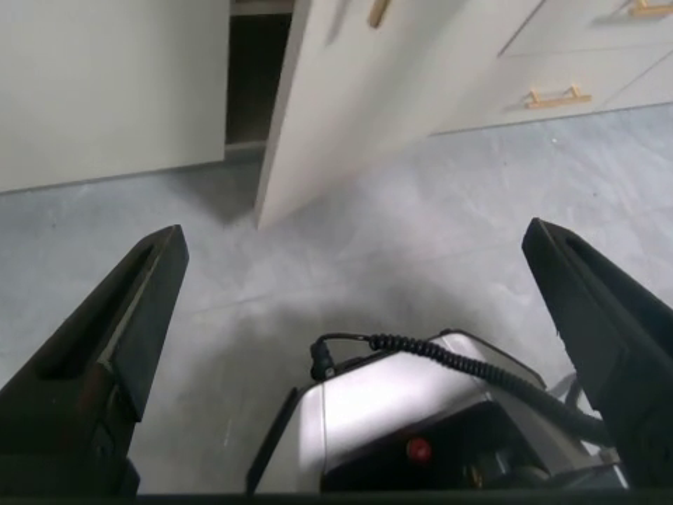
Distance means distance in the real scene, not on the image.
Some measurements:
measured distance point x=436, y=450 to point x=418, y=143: 66cm
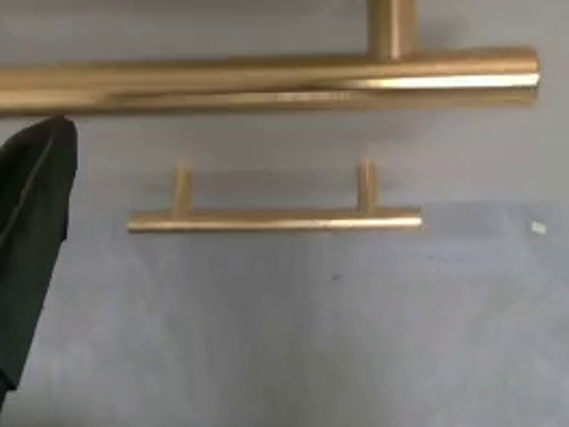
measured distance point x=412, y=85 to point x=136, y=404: 46cm
